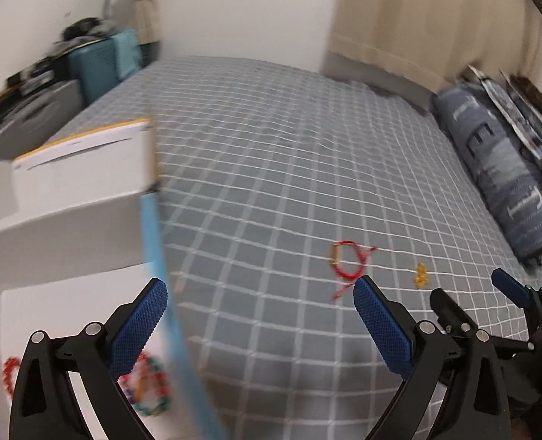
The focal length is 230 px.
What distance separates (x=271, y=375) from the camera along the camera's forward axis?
0.209m

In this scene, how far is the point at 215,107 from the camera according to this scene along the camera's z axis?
0.636 m

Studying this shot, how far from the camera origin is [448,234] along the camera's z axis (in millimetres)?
411

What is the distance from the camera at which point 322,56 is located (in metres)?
0.847

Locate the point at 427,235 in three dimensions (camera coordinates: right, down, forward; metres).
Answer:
(0.323, 0.033, 0.398)

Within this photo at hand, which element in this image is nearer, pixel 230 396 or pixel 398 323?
pixel 398 323

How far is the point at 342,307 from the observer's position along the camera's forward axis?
0.897 feet

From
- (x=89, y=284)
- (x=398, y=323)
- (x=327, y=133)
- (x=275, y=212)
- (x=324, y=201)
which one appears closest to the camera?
(x=398, y=323)

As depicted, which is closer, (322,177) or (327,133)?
(322,177)

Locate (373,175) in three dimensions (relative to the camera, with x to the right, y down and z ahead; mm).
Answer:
(248, -105, 513)

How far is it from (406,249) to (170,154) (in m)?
0.503

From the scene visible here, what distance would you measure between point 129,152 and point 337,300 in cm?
42.6

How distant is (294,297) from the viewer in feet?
0.907

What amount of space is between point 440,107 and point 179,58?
1.283 metres

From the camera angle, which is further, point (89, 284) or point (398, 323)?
point (89, 284)

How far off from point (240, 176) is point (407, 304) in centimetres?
36.2

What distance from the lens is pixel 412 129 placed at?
2.469 feet

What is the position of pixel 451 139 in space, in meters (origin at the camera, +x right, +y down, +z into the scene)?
(0.829, -0.360, 0.770)

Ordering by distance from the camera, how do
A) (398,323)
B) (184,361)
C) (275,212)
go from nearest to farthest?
1. (398,323)
2. (184,361)
3. (275,212)

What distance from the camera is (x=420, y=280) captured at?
1.024ft

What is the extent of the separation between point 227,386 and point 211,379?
0.74 inches

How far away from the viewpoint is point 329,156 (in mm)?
533

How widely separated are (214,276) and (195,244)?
5.6 cm
